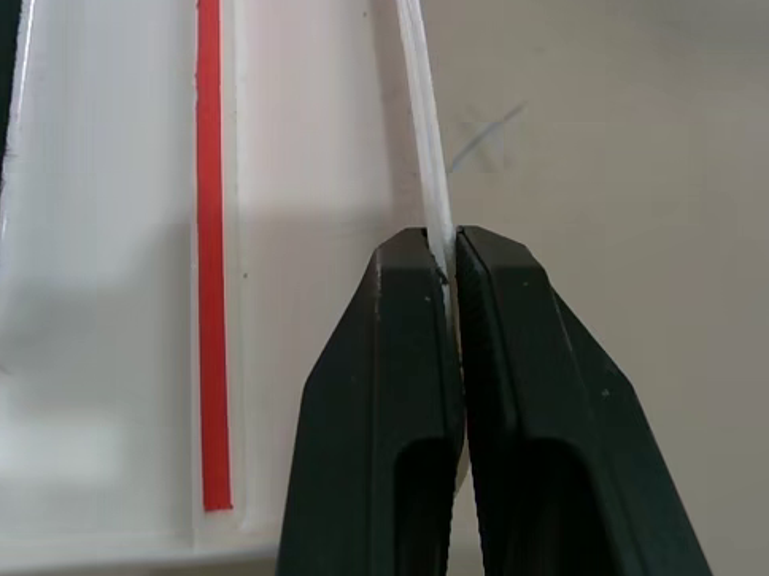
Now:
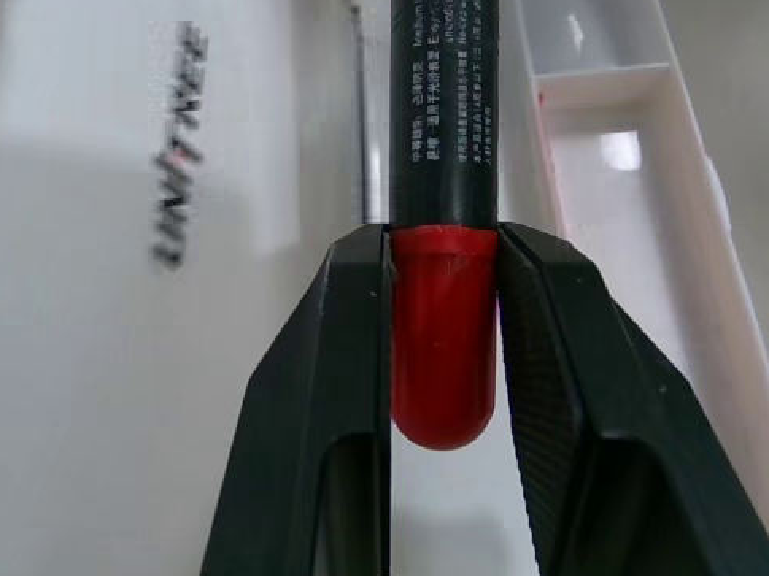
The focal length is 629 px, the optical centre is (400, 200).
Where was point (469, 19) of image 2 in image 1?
out of view
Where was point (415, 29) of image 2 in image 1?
out of view
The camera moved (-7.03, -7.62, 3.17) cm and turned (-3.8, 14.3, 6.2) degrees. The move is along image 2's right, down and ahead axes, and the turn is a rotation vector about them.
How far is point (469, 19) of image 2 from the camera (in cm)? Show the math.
Same point in image 1: out of view, so can't triangulate
Estimated depth: about 9.7 cm
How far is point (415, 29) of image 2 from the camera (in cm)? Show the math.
Same point in image 1: out of view, so can't triangulate
Estimated depth: about 9.8 cm
